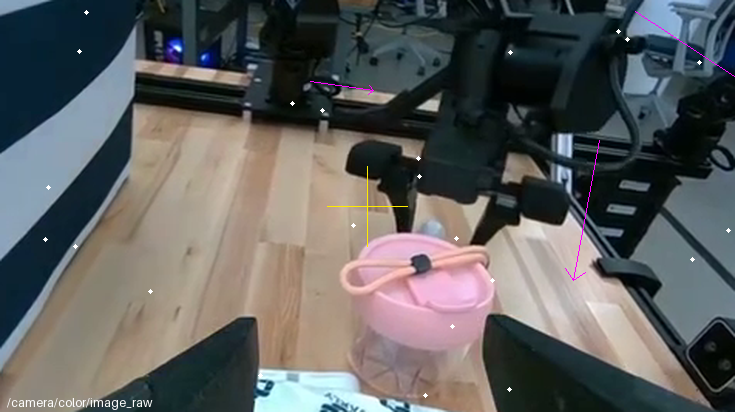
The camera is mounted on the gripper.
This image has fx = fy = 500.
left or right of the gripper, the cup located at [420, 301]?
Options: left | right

right

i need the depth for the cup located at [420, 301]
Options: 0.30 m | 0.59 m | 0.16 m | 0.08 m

0.30 m

